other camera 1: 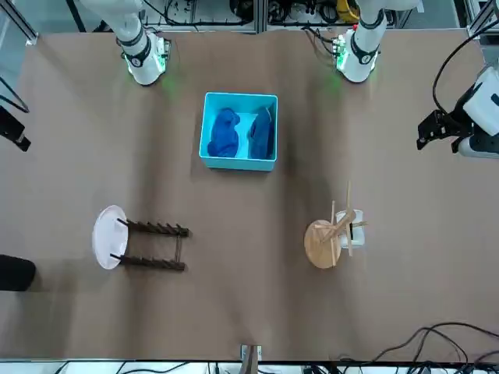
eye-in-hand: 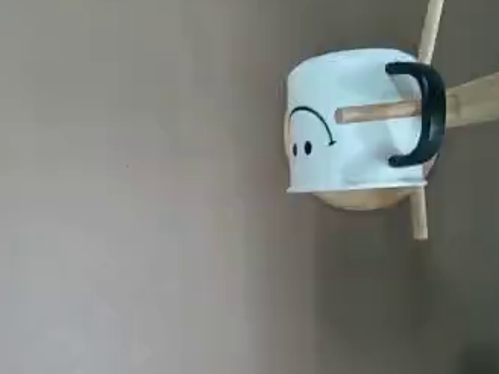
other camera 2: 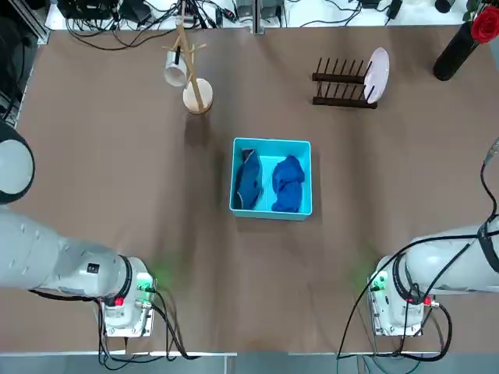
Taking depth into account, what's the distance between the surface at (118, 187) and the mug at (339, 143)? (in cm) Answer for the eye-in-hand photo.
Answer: 27.8cm
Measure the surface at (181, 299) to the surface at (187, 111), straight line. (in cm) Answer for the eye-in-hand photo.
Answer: 18.5cm
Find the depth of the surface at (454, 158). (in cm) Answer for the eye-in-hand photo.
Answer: 61.0cm
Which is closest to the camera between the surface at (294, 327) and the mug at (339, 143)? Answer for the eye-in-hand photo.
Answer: The mug at (339, 143)
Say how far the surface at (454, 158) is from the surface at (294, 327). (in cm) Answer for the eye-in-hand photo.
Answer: 22.9cm
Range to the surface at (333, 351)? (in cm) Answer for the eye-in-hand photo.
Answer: 60.0cm
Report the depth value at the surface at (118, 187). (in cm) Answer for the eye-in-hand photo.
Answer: 57.1cm
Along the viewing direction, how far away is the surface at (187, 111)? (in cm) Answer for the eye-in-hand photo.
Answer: 57.7cm
